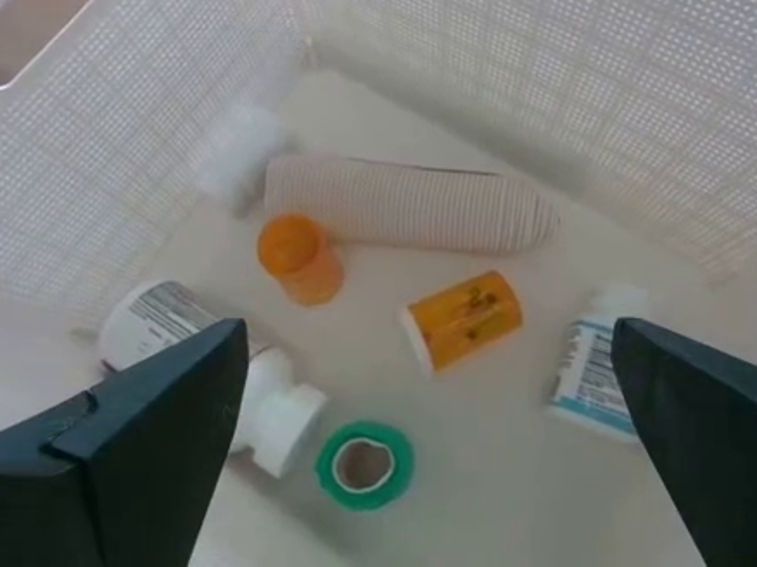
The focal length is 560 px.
**Question:** In a 180-degree rotated copy of this photo, is the gripper to the right of the orange-capped vial at 296,256?
**Answer:** no

**Question:** In standard image coordinates, is the x value of the white labelled bottle at 163,318 less than half the image width?
**Answer:** yes

**Question:** Working up from the photo's lower edge, would the beige rolled bandage be met later than the white labelled bottle at 163,318?
**Answer:** yes

**Question:** If a robot sorting these two by position mixed up its rule and ordered them left-to-right instead of right-to-left, which comes first, the beige rolled bandage or the orange-capped vial at 296,256?
**Answer:** the orange-capped vial

**Question:** Would the claim 'the beige rolled bandage sits to the left of the white labelled bottle at 163,318 from the camera's view' be accurate?
**Answer:** no

